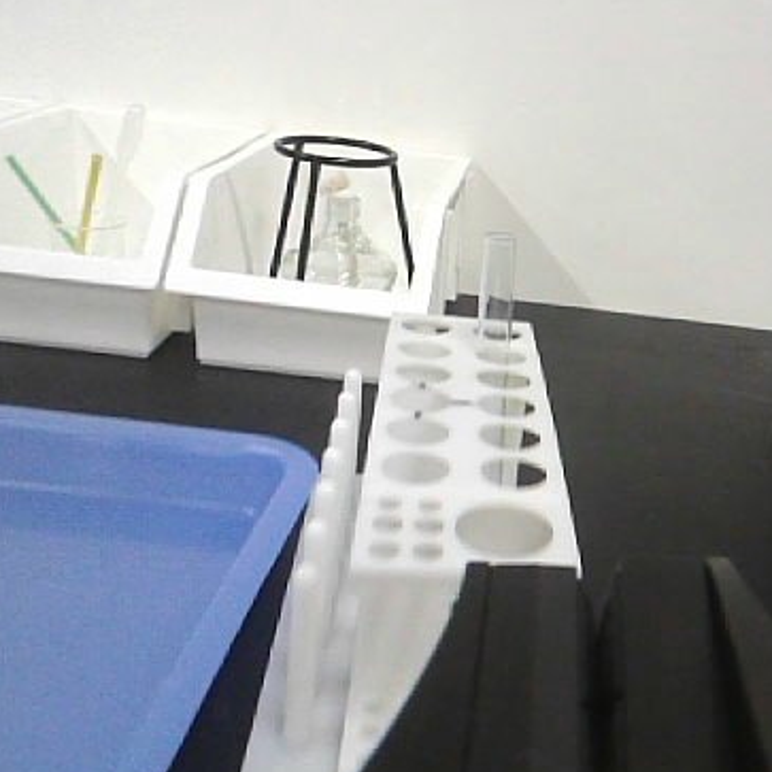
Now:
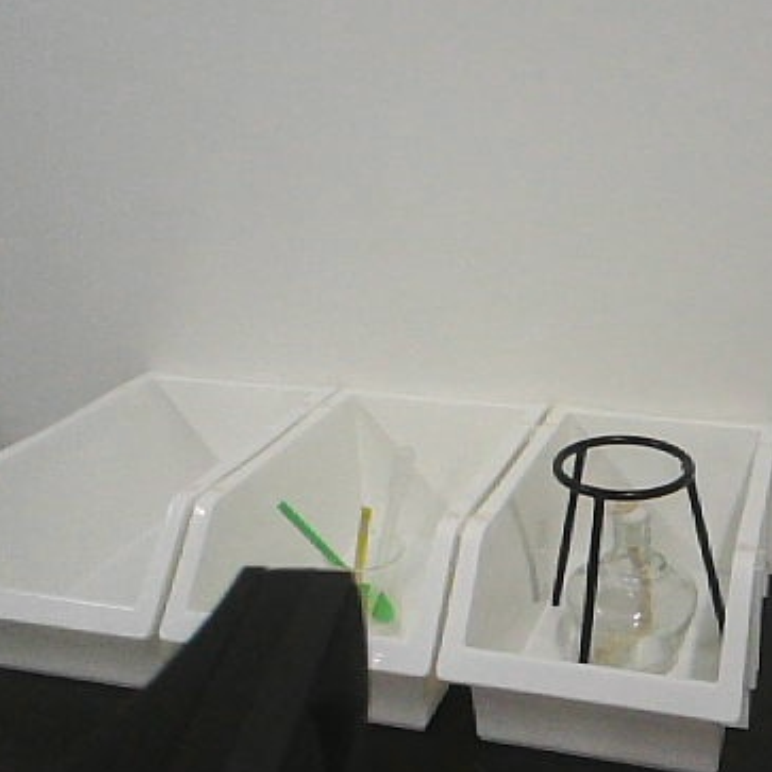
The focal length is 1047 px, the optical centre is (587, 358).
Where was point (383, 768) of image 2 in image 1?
[112, 375]
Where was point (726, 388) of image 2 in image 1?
[427, 122]
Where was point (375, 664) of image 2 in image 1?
[104, 281]
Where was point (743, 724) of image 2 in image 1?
hidden
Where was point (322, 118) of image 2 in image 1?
out of view
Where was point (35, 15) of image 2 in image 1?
out of view
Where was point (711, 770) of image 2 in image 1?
hidden
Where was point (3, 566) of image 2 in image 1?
out of view
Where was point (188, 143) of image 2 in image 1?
out of view
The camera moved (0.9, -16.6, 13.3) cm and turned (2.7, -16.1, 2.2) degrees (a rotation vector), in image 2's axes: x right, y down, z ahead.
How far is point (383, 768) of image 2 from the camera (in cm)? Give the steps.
Match in image 1: (112, 375)
Lens distortion: small
Without the rotation = (112, 375) rotated by (-2.7, 16.1, -2.2) degrees = (435, 433)
Shift in y = 433 - 768 = -335 px
Pixels from centre = 433 - 358 = 75 px
Depth = (focal length * move down - pixels from centre * move ahead) / shift = (1047 * (-16.6) - 75 * 13.3) / (-335) = (-17380.2 - 997.5) / (-335) = -18377.7 / (-335) = 54.9 cm
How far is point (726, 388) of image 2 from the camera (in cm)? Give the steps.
Match in image 1: (427, 122)
Lens distortion: small
Without the rotation = (427, 122) rotated by (-2.7, 16.1, -2.2) degrees = (715, 175)
Shift in y = 175 - 388 = -213 px
Pixels from centre = 175 - 358 = -183 px
Depth = (focal length * move down - pixels from centre * move ahead) / shift = (1047 * (-16.6) - (-183) * 13.3) / (-213) = (-17380.2 - (-2433.9)) / (-213) = -14946.3 / (-213) = 70.2 cm
